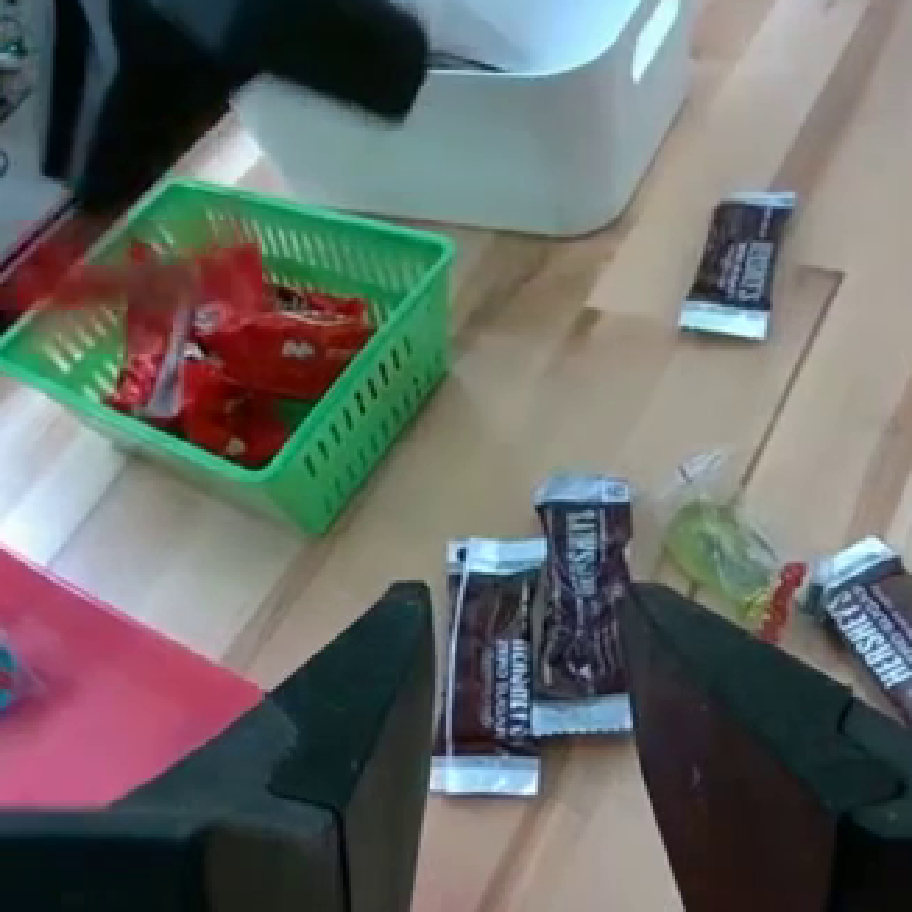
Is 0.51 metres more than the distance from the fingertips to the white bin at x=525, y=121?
Yes.
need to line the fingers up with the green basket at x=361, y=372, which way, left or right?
Left.
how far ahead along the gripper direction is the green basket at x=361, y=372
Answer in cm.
18.7 centimetres.
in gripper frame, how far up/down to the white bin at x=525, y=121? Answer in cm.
Up: 6.0 centimetres.
